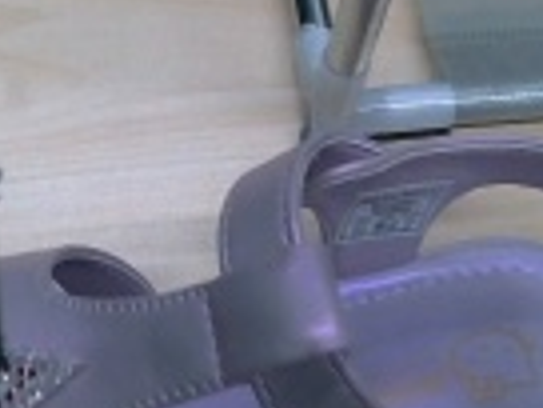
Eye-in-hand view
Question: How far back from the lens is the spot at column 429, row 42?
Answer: About 22.7 centimeters

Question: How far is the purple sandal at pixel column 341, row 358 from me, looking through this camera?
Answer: About 11.5 centimeters

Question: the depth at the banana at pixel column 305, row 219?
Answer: Not in the image

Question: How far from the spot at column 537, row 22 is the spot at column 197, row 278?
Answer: About 11.4 centimeters

